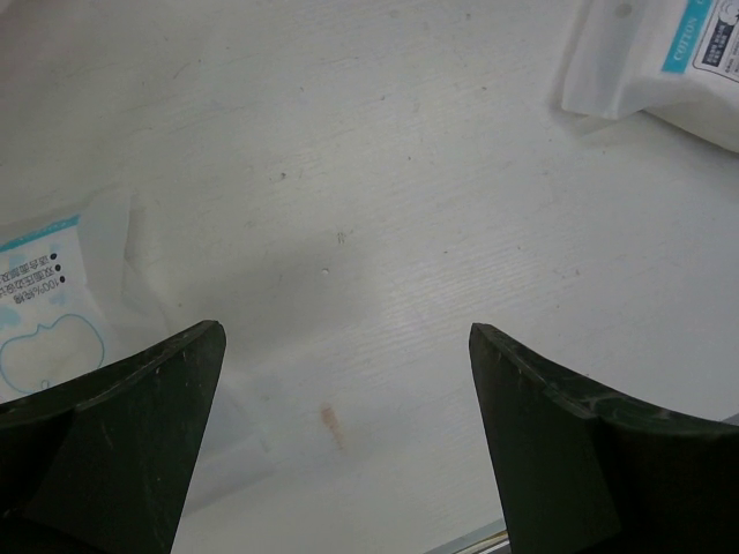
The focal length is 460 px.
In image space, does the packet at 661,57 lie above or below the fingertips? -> above
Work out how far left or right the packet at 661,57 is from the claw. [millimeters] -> 157 millimeters to the right
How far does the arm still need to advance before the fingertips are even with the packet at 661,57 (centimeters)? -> 15.3 centimeters
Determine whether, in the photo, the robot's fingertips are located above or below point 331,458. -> above
